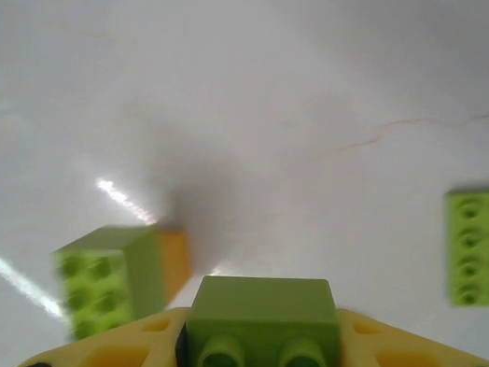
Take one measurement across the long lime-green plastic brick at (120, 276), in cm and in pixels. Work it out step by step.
Actual size ~ 4.7 cm
Opposite edges: (64, 288), (161, 269)
Size in pixels = sqrt((161 - 64)**2 + (288 - 269)**2) = 99 px
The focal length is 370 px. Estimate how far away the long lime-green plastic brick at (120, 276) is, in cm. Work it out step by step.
Distance from the camera = focal length * actual size / size in pixels = 370 * 4.7 / 99 = 17.6 cm
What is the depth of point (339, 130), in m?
0.20
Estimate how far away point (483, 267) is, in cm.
19.7
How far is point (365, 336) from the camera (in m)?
0.07
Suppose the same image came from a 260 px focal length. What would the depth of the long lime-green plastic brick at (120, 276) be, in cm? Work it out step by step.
Distance from the camera = focal length * actual size / size in pixels = 260 * 4.7 / 99 = 12.3 cm
